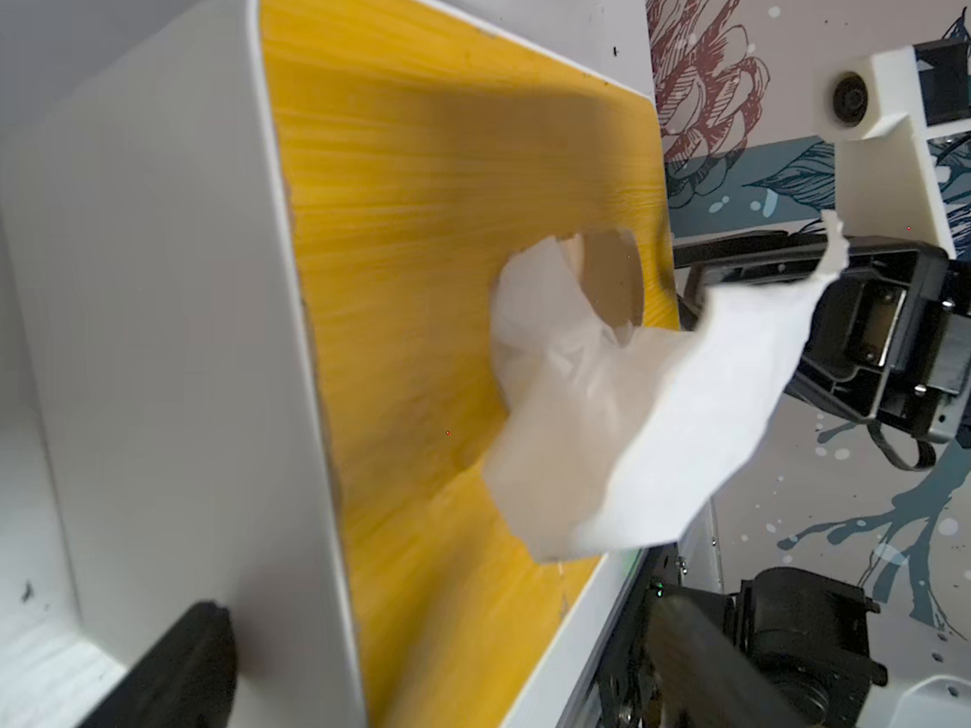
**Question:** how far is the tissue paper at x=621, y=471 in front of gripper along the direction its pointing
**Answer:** 8 mm.

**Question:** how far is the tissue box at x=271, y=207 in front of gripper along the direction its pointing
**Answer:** 10 mm.

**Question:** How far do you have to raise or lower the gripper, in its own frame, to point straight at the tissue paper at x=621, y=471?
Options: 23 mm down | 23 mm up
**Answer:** 23 mm up

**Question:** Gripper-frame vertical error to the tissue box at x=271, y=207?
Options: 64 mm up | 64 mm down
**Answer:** 64 mm up

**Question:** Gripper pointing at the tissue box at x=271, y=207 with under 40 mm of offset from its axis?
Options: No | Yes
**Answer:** No

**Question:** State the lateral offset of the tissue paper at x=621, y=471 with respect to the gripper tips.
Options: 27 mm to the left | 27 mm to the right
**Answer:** 27 mm to the right

